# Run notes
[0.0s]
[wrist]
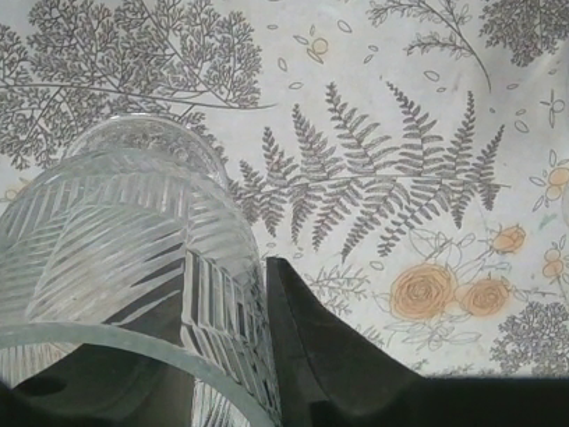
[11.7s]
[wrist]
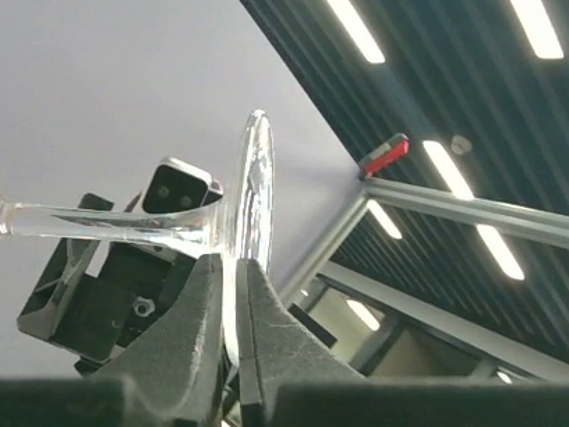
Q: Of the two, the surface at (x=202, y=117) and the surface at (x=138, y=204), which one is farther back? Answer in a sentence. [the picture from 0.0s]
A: Of the pair the surface at (x=202, y=117) and the surface at (x=138, y=204), the one farther out is the surface at (x=202, y=117).
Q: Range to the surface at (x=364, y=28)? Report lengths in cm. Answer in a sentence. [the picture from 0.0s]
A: The surface at (x=364, y=28) has a depth from the camera of 28.1 centimeters.
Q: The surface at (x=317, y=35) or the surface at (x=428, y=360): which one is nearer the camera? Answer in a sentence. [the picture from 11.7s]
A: Of the surface at (x=428, y=360) and the surface at (x=317, y=35), the one nearer the lens is the surface at (x=317, y=35).
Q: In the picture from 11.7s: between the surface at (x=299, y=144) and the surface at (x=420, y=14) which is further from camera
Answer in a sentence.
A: Comparing the surface at (x=420, y=14) and the surface at (x=299, y=144), the more distant object is the surface at (x=420, y=14).
